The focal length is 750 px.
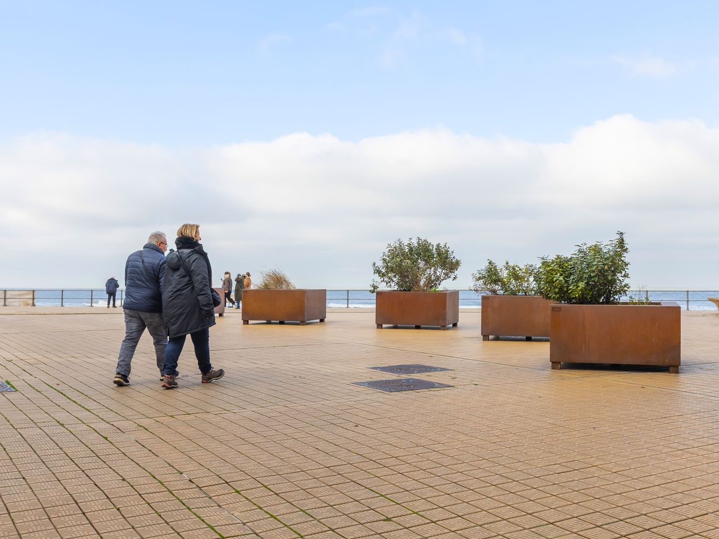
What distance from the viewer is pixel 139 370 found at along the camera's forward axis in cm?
967

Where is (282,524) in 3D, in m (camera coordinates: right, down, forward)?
(-0.38, 1.26, 3.70)

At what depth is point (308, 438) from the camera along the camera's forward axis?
220 inches

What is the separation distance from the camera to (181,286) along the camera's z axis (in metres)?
8.24

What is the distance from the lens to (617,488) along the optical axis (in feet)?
13.9

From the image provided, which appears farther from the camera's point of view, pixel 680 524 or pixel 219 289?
pixel 219 289

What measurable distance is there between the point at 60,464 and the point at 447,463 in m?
2.47

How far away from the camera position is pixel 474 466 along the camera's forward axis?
4743 mm

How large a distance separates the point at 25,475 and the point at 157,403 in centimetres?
261

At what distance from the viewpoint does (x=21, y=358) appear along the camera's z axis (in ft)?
36.3

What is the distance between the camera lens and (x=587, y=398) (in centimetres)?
736

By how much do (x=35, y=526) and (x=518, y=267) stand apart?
42.1ft

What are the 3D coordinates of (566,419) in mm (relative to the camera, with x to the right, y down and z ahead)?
(1746, 1271, 6252)

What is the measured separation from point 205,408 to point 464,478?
3.11 m

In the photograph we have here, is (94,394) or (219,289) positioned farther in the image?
(219,289)

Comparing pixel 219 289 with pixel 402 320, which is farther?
pixel 219 289

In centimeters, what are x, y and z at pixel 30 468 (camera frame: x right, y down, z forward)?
(-204, 124, 469)

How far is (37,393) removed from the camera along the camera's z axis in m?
7.66

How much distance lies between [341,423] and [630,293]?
19.0 feet

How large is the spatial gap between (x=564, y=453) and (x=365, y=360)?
19.4 ft

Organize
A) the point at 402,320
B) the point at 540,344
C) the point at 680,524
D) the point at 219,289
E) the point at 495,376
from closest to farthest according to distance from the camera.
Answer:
the point at 680,524 < the point at 495,376 < the point at 540,344 < the point at 402,320 < the point at 219,289

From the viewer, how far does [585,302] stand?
397 inches

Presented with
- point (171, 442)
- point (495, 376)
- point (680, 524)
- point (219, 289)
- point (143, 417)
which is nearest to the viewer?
point (680, 524)
